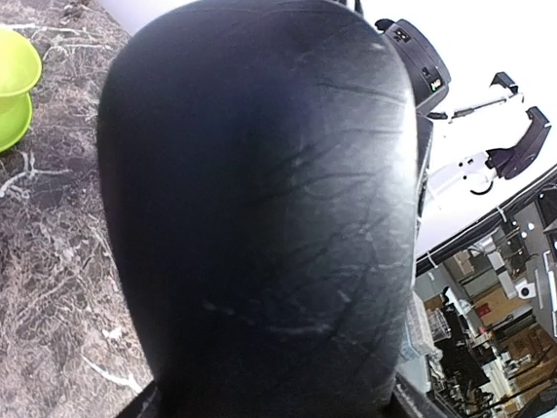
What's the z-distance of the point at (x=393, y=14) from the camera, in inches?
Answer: Close to 21.5 inches.
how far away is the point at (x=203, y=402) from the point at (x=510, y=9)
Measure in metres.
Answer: 0.786 metres or so.
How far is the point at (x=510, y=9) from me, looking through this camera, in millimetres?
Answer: Roughly 482 millimetres from the viewpoint.
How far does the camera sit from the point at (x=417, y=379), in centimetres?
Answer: 67.5 centimetres.
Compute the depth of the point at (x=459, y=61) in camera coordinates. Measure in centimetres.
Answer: It's roughly 55.9 centimetres from the lens.
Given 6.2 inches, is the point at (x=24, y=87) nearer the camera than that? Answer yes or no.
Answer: No.
